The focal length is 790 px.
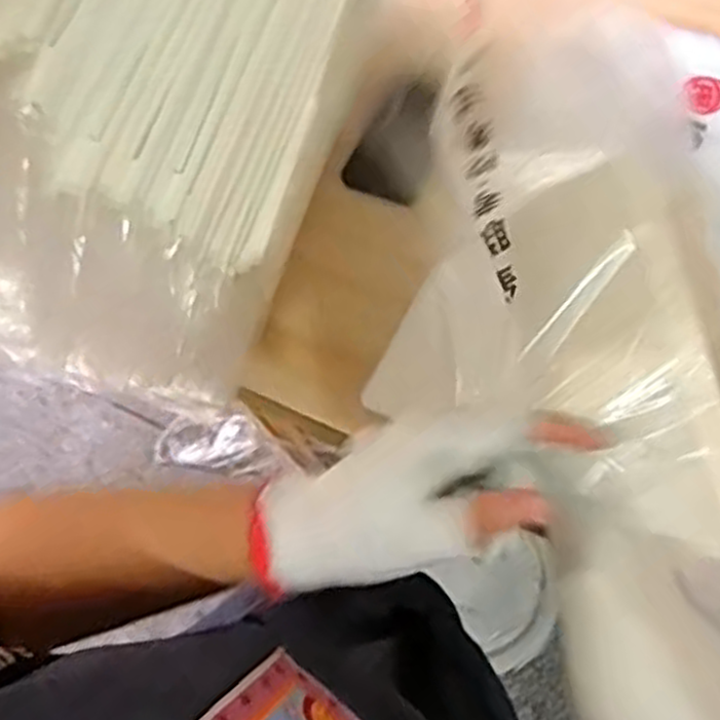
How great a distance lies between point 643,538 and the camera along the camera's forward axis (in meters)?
0.38

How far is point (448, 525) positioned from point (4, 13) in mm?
271

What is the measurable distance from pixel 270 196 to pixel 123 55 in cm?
21.6

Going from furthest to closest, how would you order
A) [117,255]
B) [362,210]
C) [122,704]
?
[362,210], [117,255], [122,704]

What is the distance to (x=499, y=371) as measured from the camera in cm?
41.2

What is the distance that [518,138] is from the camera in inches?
17.88

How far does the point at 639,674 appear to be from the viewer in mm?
370

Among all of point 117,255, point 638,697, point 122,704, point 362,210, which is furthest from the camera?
point 362,210

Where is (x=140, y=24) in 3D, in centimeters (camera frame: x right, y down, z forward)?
(-10.4, -16.3, 38.4)

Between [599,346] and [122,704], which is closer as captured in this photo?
[122,704]

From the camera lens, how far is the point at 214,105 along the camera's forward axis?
1.525 feet

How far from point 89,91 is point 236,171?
0.16 meters

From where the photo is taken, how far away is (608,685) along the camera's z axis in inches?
14.77

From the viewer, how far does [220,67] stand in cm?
45.8

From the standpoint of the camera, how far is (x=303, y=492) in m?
0.39

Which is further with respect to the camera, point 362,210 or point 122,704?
point 362,210

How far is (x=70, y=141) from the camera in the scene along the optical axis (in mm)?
365

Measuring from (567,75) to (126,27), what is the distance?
249 millimetres

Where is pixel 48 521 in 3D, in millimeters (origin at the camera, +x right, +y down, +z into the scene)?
(-151, 77, 424)

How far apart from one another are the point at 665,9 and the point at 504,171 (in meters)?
0.49

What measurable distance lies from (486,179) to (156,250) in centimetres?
18.7

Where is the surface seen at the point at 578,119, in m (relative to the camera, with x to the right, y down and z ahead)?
(0.124, -0.137, 0.428)

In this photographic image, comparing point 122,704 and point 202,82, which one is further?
point 202,82
